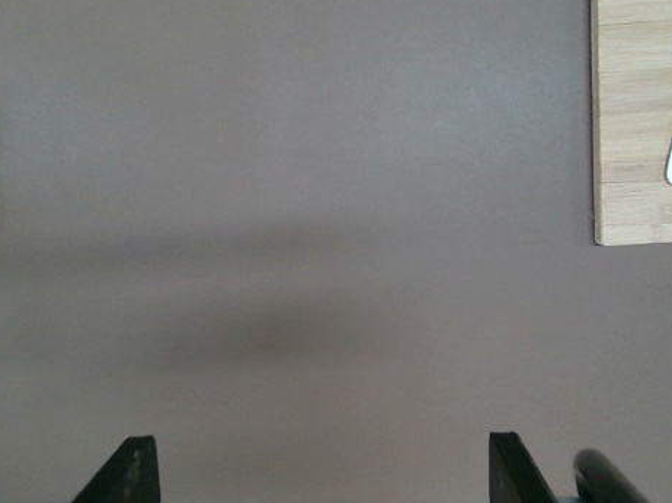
### In image terms, is the wooden cutting board seen at (648, 178) left of the end effector?
1. No 2. Yes
1

### How much farther forward along the approach axis is the wooden cutting board seen at (648, 178) than the fingertips?
1. 12.8 inches 2. 20.9 inches
1

### Up or down, going by the wrist camera, to point the end effector at the wooden cutting board seen at (648, 178)?
1. up 2. down
1

